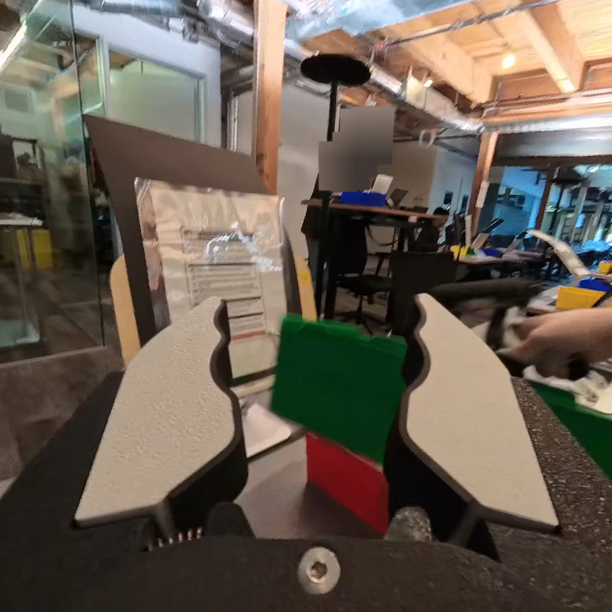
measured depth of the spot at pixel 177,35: 371 cm
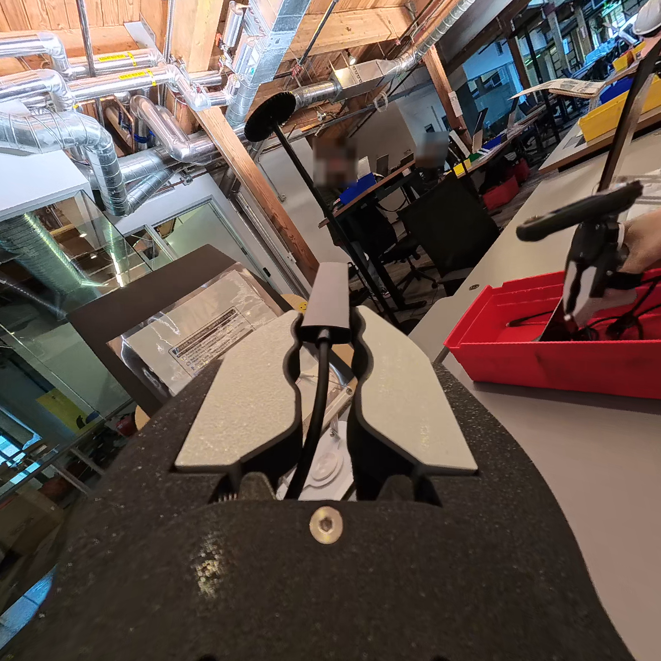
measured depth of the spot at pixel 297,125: 466 cm
